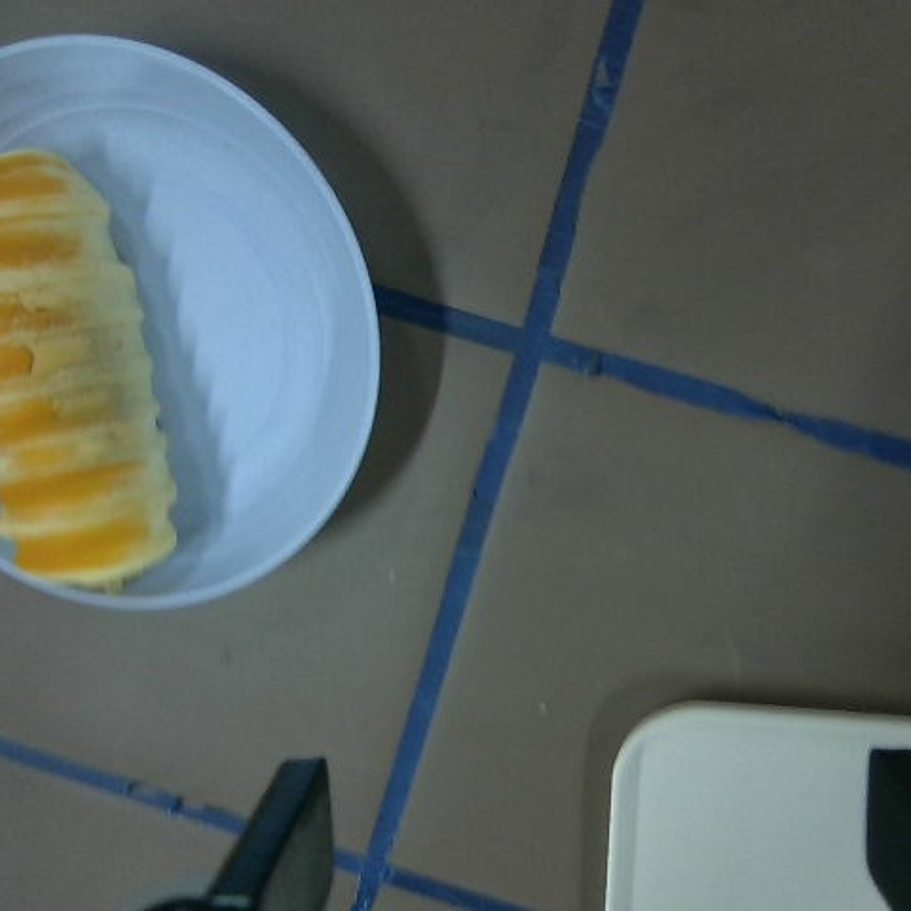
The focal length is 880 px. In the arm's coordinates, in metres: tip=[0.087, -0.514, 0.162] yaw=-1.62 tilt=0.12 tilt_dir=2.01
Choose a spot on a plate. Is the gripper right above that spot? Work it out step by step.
Plate: at (230, 228)
Spot straight below the gripper: (611, 533)
Error right in the picture ≈ -0.136 m
Error up in the picture ≈ 0.113 m
Picture right, in the arm's axes = (cos(yaw), sin(yaw)) = (cos(-1.62), sin(-1.62)) = (-0.049, -0.999)
Picture up, in the arm's axes = (-sin(yaw), cos(yaw)) = (0.999, -0.049)
Move = error right × picture right + error up × picture up = -0.136 × (-0.049, -0.999) + 0.113 × (0.999, -0.049) = (0.120, 0.130) m
Target = tip + move = (0.087, -0.514) + (0.120, 0.130) = (0.207, -0.384) m
Length of the move = √(0.120² + 0.130²) = 0.177 m
Lined up (within 0.02 m)? 0.177 ≥ 0.02, so no
